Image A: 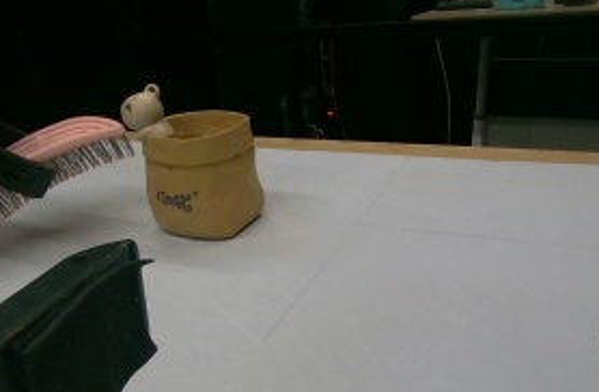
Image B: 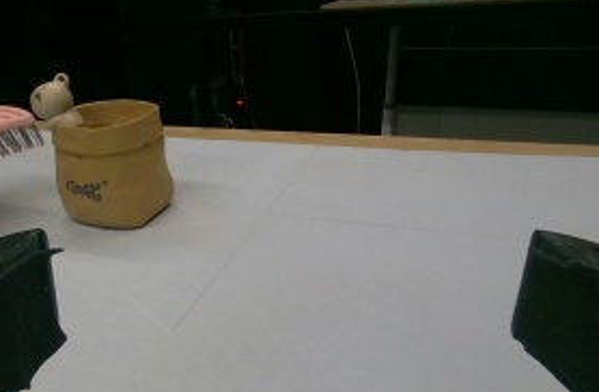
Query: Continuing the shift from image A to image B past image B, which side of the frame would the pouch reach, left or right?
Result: Left.
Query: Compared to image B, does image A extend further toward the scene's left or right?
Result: Left.
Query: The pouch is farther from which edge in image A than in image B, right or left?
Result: Left.
